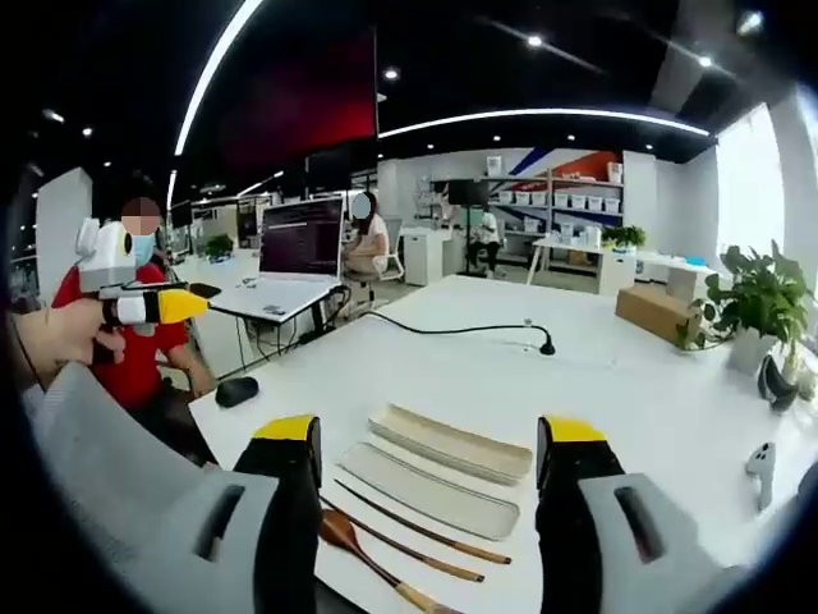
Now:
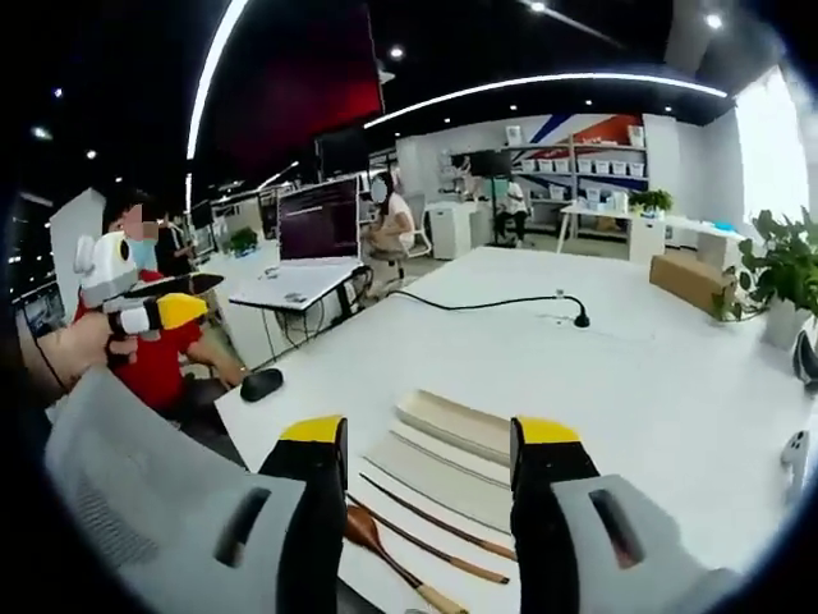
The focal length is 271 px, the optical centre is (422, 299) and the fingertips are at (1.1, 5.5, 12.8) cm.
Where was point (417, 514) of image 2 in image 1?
[391, 518]
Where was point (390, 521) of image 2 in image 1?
[366, 524]
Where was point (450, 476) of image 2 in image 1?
[423, 484]
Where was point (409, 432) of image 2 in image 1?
[383, 444]
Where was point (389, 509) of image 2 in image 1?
[364, 513]
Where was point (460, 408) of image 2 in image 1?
[433, 423]
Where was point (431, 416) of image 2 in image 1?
[404, 430]
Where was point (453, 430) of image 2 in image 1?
[427, 443]
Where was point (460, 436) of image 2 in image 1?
[433, 449]
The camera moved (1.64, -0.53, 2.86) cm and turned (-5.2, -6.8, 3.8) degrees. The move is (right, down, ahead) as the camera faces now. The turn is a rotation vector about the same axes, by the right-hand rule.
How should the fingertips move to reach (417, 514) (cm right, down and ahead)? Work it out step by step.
Match in image 1: (391, 518)
Lens distortion: too large to triangulate
Depth: about 22.4 cm
Right of the camera: about -0.6 cm
Down from the camera: about 23.2 cm
Offset = (right, down, depth) - fingertips = (-0.6, 23.2, 22.4) - (1.1, 5.5, 12.8) = (-1.7, 17.7, 9.6) cm
Between the fingers? no
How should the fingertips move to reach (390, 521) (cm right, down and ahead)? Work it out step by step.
Match in image 1: (366, 524)
Lens distortion: too large to triangulate
Depth: about 21.8 cm
Right of the camera: about -3.5 cm
Down from the camera: about 24.0 cm
Offset = (right, down, depth) - fingertips = (-3.5, 24.0, 21.8) - (1.1, 5.5, 12.8) = (-4.6, 18.5, 9.0) cm
Between the fingers? no
